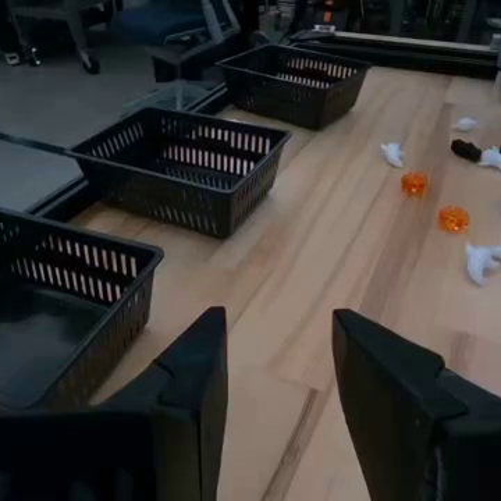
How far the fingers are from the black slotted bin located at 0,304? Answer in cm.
I estimate 26.5cm.
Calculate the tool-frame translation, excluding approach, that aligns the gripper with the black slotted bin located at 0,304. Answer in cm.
Move 18.4cm to the left and 7.8cm down.
